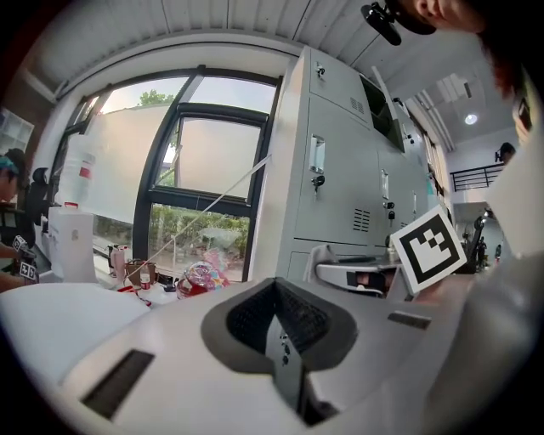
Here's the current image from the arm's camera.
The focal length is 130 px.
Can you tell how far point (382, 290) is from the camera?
around 108 mm
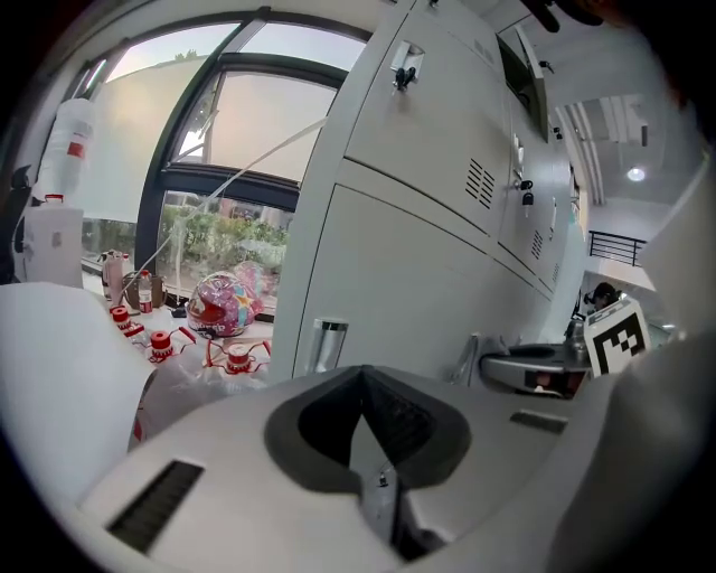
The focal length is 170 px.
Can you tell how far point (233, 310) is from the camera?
around 591 mm
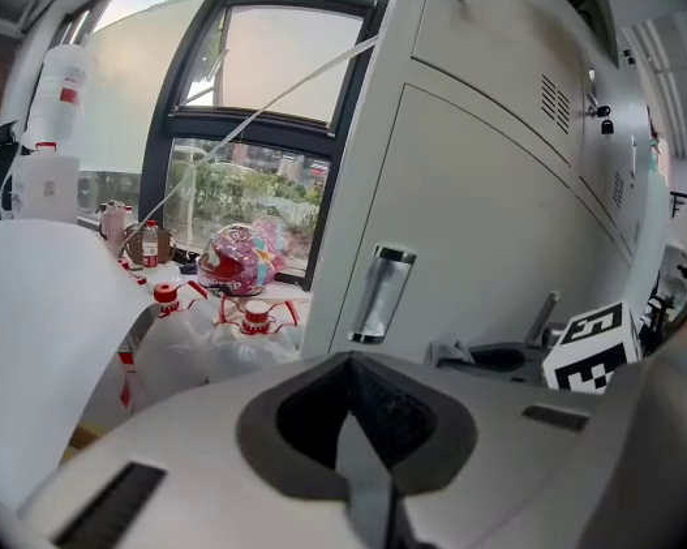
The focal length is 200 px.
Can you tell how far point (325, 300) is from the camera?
around 185 mm
